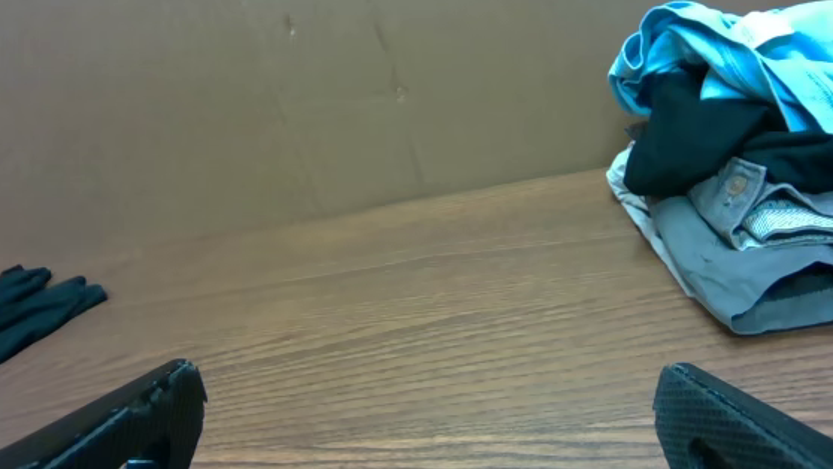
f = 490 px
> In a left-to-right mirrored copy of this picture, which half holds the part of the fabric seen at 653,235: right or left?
left
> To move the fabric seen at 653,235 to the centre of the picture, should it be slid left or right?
left
